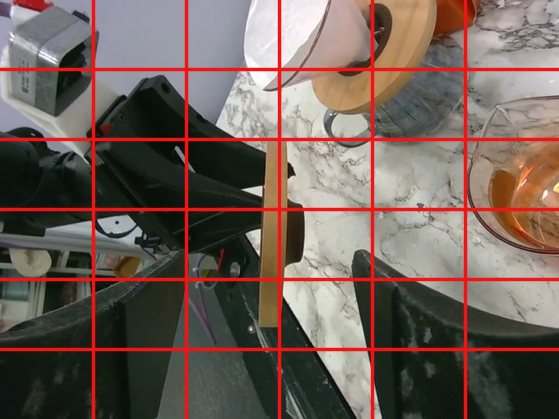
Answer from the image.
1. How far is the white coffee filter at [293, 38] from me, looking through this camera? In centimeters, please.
approx. 22.7 centimetres
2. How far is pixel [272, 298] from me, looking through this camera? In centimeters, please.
approx. 17.9 centimetres
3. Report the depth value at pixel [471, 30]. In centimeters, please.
approx. 32.4 centimetres
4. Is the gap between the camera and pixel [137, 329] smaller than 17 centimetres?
yes
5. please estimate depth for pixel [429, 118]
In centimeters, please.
approx. 31.4 centimetres
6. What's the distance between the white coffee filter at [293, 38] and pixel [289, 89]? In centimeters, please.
approx. 33.0 centimetres
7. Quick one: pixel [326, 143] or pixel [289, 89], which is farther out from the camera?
pixel [289, 89]
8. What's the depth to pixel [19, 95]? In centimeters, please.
approx. 17.8 centimetres
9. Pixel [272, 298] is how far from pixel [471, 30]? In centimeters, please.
approx. 32.2 centimetres
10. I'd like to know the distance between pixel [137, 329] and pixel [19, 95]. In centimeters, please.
approx. 15.8 centimetres
